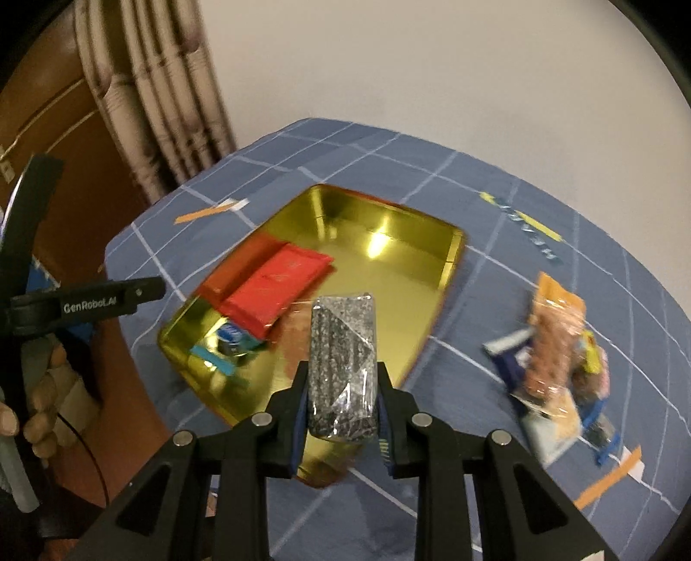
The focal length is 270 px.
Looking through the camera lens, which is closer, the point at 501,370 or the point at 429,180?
the point at 501,370

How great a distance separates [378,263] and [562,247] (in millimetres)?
267

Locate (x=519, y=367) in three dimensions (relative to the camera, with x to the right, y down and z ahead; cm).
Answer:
(14.5, 5.7, 17.4)

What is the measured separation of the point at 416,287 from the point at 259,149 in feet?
1.480

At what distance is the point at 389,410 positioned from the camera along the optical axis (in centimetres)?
8.2

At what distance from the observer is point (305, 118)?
59.5 centimetres

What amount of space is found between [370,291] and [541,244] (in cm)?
24.6

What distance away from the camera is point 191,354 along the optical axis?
0.216 m

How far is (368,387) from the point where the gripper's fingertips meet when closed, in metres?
0.035

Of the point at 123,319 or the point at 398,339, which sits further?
the point at 123,319

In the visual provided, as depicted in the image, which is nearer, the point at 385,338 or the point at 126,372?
the point at 385,338

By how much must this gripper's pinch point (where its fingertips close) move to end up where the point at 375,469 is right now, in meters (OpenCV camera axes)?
(0.024, 0.085, 0.030)

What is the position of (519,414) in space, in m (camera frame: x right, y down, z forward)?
(0.145, 0.094, 0.163)

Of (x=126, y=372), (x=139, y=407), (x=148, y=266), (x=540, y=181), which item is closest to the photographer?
(x=148, y=266)

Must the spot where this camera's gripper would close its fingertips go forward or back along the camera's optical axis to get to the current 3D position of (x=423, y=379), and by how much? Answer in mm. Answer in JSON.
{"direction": "forward", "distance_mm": 67}

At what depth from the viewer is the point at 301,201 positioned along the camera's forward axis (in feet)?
0.889

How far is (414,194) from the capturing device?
1.097 feet

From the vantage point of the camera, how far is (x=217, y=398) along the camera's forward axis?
0.196m

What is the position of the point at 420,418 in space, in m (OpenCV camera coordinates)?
(0.026, 0.039, 0.076)

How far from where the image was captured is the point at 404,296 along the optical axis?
241 mm

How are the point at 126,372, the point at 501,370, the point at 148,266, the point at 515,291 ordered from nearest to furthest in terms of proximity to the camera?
the point at 501,370 → the point at 515,291 → the point at 148,266 → the point at 126,372

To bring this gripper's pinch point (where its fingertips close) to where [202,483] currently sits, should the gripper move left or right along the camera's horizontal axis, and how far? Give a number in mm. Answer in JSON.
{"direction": "left", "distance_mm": 42}

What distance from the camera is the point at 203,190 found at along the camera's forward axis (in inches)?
15.76

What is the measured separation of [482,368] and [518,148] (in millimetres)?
388

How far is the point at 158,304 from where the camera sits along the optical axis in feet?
0.830

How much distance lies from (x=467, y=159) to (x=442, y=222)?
282 mm

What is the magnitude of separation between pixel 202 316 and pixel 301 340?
0.095 m
